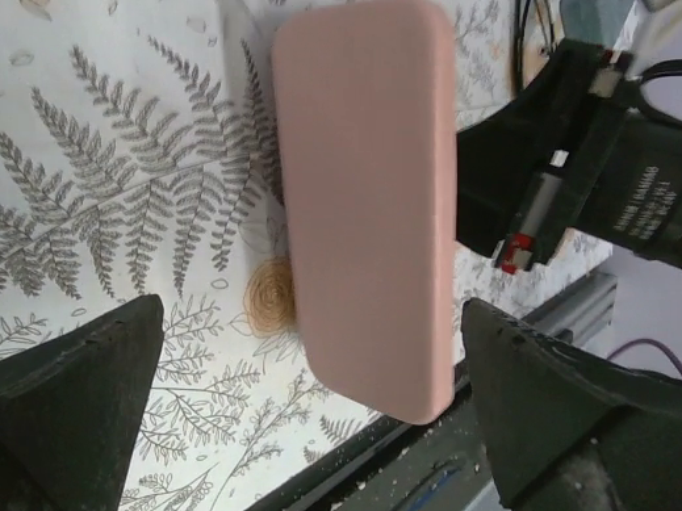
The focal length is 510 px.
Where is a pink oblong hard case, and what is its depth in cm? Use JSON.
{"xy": [365, 184], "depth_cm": 19.0}
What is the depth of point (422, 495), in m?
0.417
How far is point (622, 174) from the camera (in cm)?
20.4
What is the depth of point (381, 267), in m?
0.197
